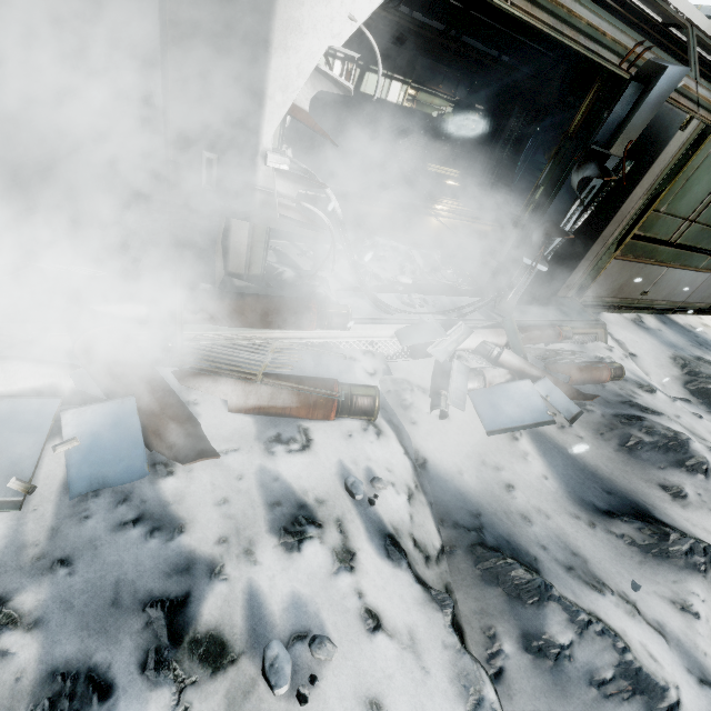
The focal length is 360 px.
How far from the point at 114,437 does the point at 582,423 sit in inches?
173

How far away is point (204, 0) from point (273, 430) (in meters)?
2.69

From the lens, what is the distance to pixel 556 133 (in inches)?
683

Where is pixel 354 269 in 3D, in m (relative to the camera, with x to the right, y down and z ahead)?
(-0.01, -0.84, 3.46)

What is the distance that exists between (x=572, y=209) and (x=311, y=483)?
4.19m

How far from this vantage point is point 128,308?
2.81m

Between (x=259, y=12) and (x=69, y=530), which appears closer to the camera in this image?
(x=69, y=530)

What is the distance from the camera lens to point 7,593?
1.62m

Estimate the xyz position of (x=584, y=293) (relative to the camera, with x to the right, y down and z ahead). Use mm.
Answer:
(3932, -1057, 6094)

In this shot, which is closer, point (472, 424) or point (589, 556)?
point (589, 556)

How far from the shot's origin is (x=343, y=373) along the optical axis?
11.1 feet

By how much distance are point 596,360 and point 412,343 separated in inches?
123

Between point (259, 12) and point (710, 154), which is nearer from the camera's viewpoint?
point (259, 12)

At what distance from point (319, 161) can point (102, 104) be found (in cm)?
751

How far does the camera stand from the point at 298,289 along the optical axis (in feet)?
12.0

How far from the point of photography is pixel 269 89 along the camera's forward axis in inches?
91.6

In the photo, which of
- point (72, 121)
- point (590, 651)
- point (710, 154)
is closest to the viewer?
point (590, 651)

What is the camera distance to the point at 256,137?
8.19 feet

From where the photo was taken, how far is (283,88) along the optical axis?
2.32m

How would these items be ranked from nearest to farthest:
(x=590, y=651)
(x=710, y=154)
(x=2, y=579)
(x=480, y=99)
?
(x=2, y=579)
(x=590, y=651)
(x=710, y=154)
(x=480, y=99)

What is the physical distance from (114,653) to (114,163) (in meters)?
3.12

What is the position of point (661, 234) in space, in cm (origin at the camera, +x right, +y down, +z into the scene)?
(492, -194, 571)

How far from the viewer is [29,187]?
8.63 feet
